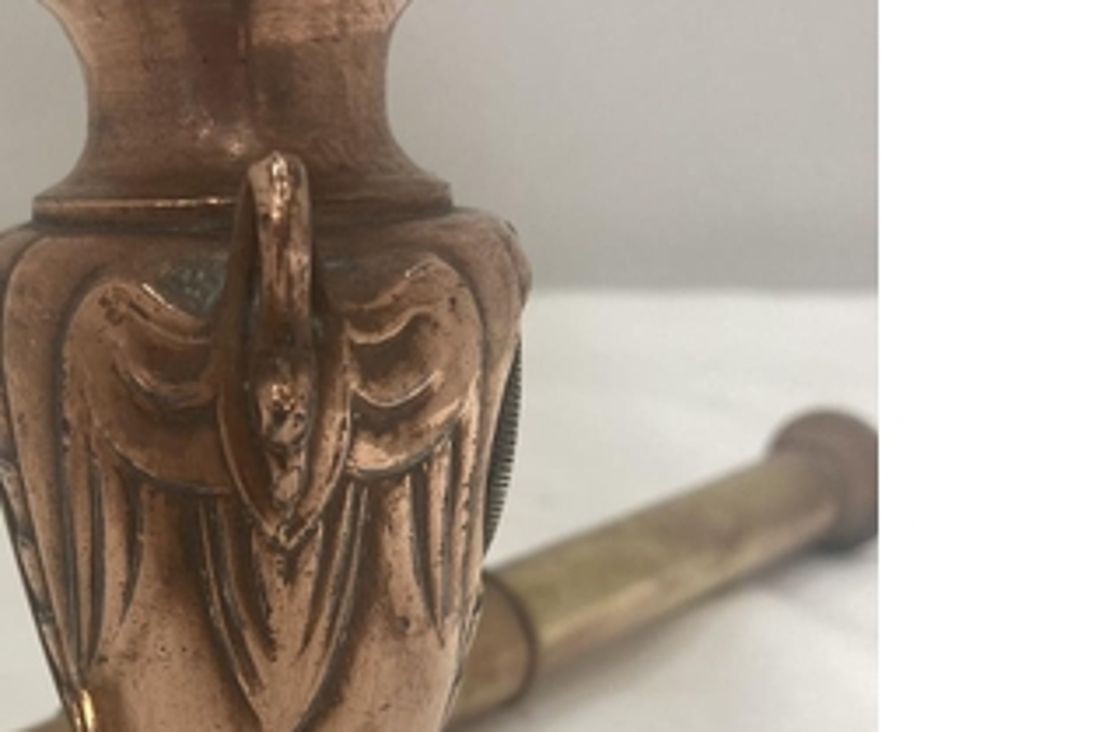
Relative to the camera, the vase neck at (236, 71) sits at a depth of 26.1 cm.
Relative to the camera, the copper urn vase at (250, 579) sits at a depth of 25.9 cm.
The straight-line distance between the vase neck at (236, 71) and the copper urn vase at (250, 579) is 5.0 cm.
